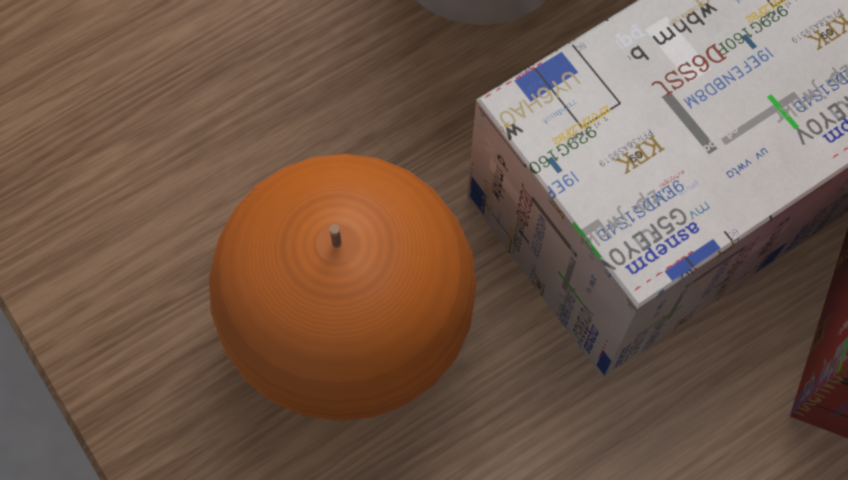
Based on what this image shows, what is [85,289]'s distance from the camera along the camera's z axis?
41.2 cm

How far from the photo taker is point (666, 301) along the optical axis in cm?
35.7

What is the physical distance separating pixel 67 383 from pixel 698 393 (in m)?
0.19

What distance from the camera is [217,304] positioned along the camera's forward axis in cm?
36.0

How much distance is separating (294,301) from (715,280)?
11.9 cm

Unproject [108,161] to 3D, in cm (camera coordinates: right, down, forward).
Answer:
(-10.0, -2.5, 42.7)

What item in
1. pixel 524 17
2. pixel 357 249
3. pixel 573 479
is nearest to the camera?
pixel 357 249

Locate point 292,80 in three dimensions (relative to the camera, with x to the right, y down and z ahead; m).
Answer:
(-0.043, -0.052, 0.438)

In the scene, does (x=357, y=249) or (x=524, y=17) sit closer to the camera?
(x=357, y=249)

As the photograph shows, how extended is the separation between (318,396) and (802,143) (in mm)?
143

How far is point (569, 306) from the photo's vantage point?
15.41 inches

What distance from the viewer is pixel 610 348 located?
0.38 metres

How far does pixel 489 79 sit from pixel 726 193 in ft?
0.37

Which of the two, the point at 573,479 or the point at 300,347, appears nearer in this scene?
the point at 300,347

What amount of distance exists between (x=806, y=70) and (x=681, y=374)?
98 mm

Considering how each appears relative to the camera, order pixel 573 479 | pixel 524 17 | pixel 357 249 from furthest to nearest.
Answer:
1. pixel 524 17
2. pixel 573 479
3. pixel 357 249

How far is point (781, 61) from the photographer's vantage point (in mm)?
365

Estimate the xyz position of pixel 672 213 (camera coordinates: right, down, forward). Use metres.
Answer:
(0.064, -0.007, 0.348)

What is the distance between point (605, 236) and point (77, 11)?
8.03 inches

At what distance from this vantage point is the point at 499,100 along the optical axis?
0.36m

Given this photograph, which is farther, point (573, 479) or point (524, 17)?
point (524, 17)

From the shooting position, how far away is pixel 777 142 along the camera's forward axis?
1.168 feet

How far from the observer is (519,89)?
1.185 feet
